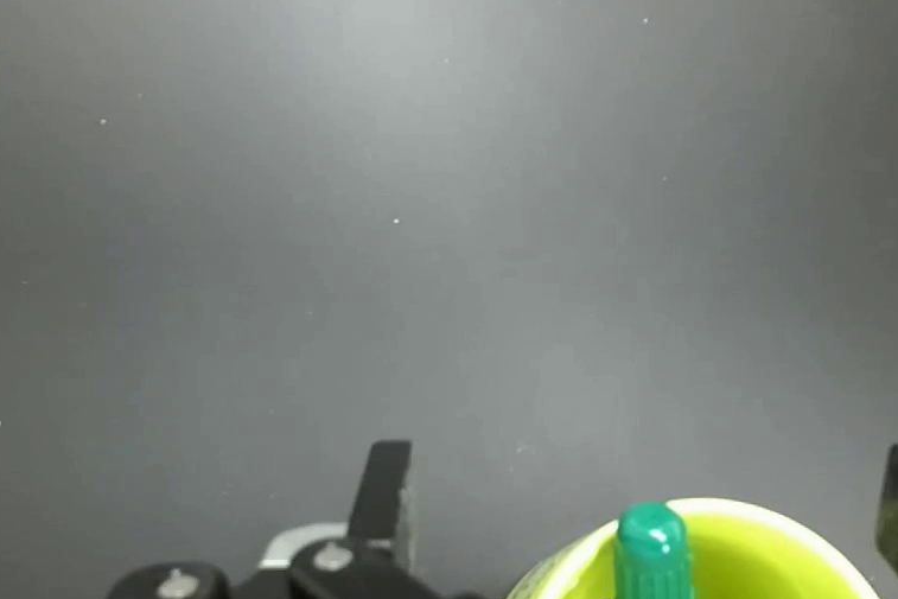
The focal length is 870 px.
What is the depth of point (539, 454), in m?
0.291
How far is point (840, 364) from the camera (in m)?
0.309
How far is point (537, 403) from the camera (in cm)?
29.6
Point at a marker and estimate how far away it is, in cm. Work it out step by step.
Location: (651, 548)
Opposite edges: (615, 581), (691, 579)
Size in pixels = √((691 − 615)² + (581 − 579)²) = 76 px
Real size ≈ 1.6 cm
Depth = focal length × real size ÷ size in pixels = 870 × 1.6 ÷ 76 = 18.3 cm
